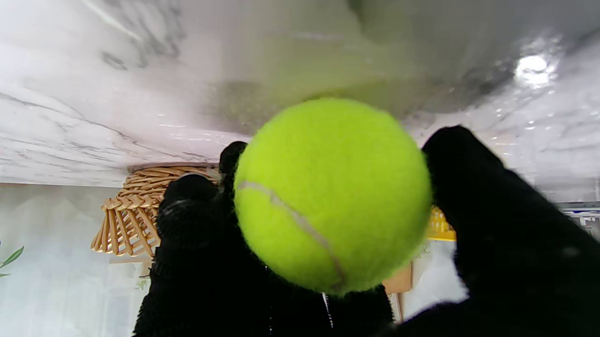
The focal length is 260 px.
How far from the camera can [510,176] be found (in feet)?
0.209

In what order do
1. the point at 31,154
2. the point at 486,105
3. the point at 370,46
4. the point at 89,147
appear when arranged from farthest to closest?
the point at 31,154
the point at 89,147
the point at 486,105
the point at 370,46

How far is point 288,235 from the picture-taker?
0.241 ft

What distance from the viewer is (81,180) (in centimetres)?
32.9

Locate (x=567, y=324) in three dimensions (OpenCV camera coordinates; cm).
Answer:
(4.9, 2.7, 4.5)

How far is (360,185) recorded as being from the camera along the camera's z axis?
0.227 feet

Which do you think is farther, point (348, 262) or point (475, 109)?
point (475, 109)

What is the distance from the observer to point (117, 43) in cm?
6.0

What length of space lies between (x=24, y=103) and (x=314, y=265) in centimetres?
12.0

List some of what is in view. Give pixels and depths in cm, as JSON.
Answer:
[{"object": "yellow-green tennis ball", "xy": [330, 196], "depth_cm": 7.0}]

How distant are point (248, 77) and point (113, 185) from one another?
1.298ft

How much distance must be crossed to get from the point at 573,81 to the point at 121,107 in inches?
5.97

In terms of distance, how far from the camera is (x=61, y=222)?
55.2 cm

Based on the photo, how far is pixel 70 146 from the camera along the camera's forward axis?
0.155m

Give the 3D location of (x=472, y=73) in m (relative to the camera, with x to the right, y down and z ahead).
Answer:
(0.051, -0.028, 0.072)

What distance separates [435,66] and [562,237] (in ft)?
0.158

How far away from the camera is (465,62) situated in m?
0.067

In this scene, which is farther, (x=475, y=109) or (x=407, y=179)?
(x=475, y=109)
